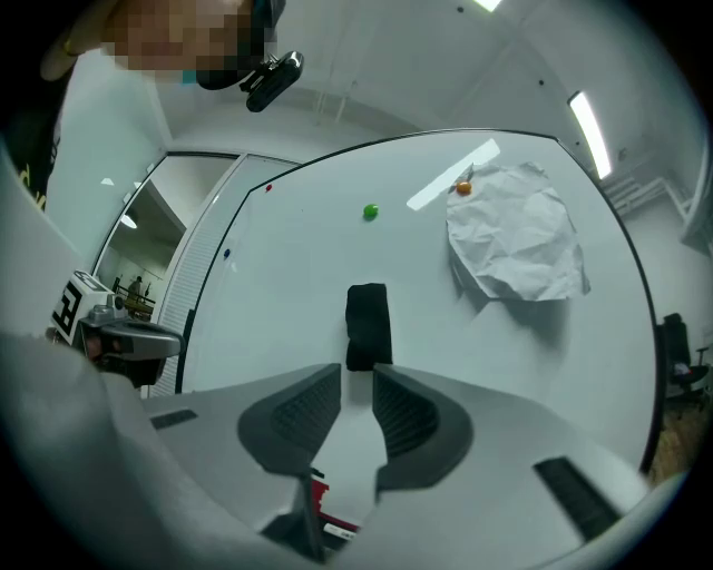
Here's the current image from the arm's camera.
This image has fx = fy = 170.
1. Find the distance between the small orange magnet at pixel (464, 188) and the camera. Use meters. A rough figure will do.
0.26
2. how far between the small orange magnet at pixel (464, 188) and the point at (319, 225)
Use meters. A rough figure will do.
0.31
3. Estimate how far from the lens the point at (232, 279) is. Use meters. A rough figure will do.
0.42
4. Depth to the point at (256, 140), please. Use meters. A rough figure will do.
1.06
5. How far away does the point at (398, 352) sit from the point where this was shot, in meters? A rough figure will do.
0.21
